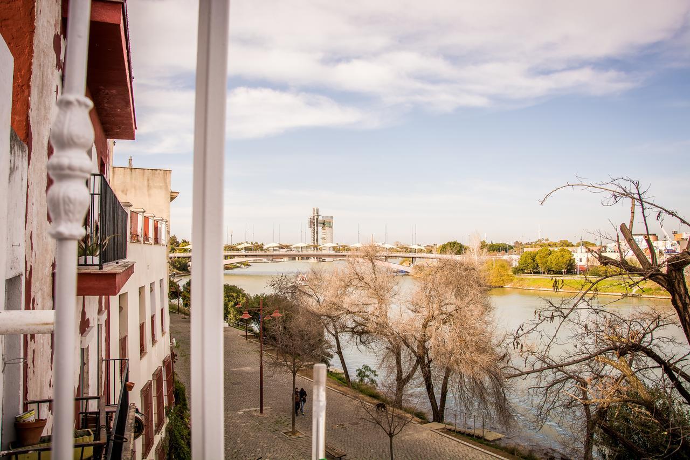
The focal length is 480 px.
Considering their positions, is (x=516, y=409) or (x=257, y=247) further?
(x=257, y=247)

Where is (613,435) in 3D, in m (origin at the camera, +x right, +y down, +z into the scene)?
(3.34, 2.55, 6.02)

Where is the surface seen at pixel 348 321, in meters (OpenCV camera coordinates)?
(0.17, 4.35, 23.12)

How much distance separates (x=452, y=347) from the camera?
18.2m

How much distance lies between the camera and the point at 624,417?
7836 millimetres

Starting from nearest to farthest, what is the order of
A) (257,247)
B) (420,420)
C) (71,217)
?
(71,217), (420,420), (257,247)

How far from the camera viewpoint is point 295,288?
26.2 metres

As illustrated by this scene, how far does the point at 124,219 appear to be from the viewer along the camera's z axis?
683 centimetres

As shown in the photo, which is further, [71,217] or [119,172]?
[119,172]

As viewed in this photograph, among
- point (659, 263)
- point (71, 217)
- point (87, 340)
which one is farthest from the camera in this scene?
point (87, 340)

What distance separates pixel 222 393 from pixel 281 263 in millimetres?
63499

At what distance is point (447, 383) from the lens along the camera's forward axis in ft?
62.7

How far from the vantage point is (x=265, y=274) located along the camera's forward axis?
6844 cm

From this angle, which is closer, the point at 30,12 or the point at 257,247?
the point at 30,12

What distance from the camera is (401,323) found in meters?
20.0

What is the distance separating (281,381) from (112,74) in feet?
63.9

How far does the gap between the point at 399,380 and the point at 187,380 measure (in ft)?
30.1

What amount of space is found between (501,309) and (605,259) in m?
31.2

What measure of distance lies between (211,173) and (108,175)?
10329mm

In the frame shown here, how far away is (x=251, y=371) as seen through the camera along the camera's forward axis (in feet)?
80.5

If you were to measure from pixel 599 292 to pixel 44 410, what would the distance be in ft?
18.9

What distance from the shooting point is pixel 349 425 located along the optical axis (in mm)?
17750

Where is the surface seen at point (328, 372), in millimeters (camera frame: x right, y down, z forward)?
(-869, 7546, 25562)
